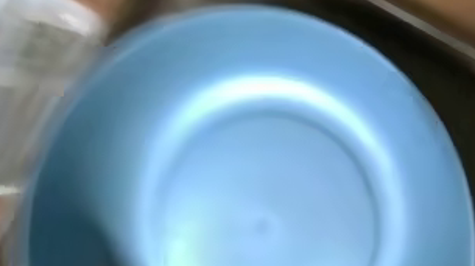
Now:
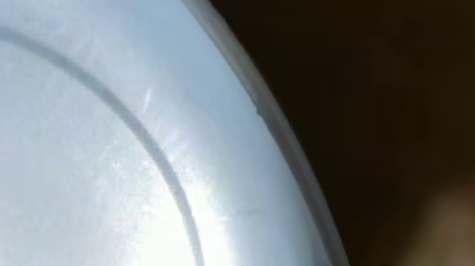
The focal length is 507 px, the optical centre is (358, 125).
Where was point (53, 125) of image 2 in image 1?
[306, 155]
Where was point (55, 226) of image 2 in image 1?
[295, 201]
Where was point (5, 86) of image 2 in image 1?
[289, 136]
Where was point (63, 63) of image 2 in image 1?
[317, 129]
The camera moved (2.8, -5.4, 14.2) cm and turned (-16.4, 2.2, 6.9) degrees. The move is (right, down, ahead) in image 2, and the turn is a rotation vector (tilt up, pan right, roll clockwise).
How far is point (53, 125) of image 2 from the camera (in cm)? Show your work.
Match in image 1: (306, 155)
Lens distortion: small
Without the rotation = (306, 155) rotated by (16.4, -2.2, -6.9) degrees = (280, 15)
Disparity in x = 280 - 53 = 227 px
Pixels from centre = 280 - 358 = -78 px
Depth = (focal length * move right - pixels from centre * move ahead) / disparity = (507 * 2.8 - (-78) * 14.2) / 227 = (1419.6 - (-1107.6)) / 227 = 2527.2 / 227 = 11.1 cm
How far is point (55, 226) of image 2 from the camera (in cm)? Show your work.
Match in image 1: (295, 201)
Lens distortion: small
Without the rotation = (295, 201) rotated by (16.4, -2.2, -6.9) degrees = (276, 63)
Disparity in x = 276 - 55 = 221 px
Pixels from centre = 276 - 358 = -82 px
Depth = (focal length * move right - pixels from centre * move ahead) / disparity = (507 * 2.8 - (-82) * 14.2) / 221 = (1419.6 - (-1164.4)) / 221 = 2584 / 221 = 11.7 cm
